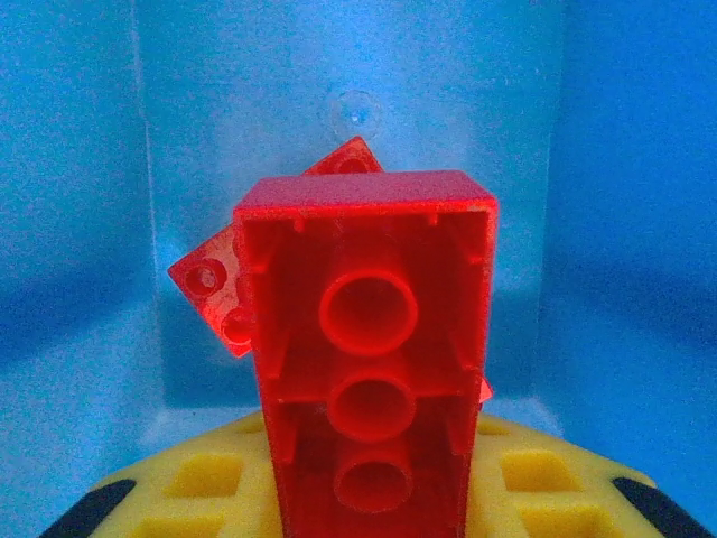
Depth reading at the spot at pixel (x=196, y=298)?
0.119 m.
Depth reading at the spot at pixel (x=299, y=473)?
0.072 m.
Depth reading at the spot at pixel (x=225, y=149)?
0.133 m.
